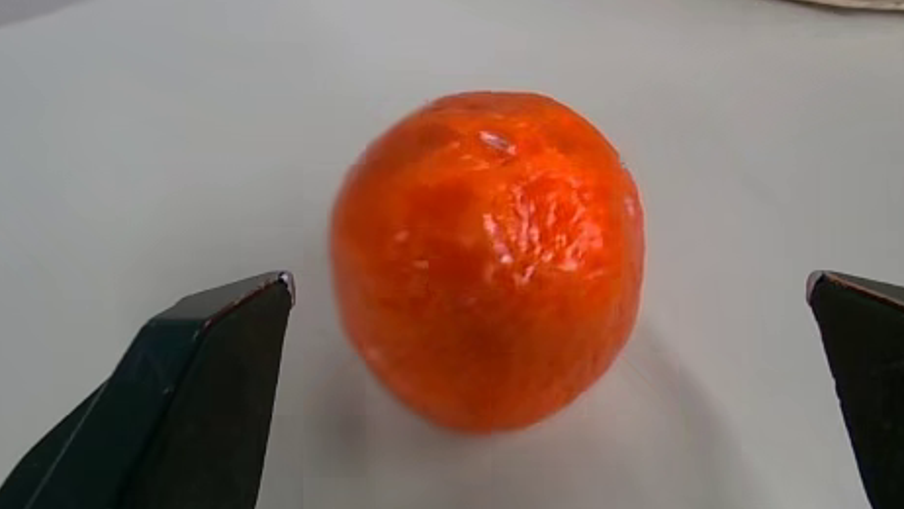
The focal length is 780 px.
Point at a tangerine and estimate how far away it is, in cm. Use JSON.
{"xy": [488, 261], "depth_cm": 13.7}
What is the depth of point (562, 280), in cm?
14.0
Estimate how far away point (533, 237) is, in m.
0.138
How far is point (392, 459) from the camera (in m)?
0.176
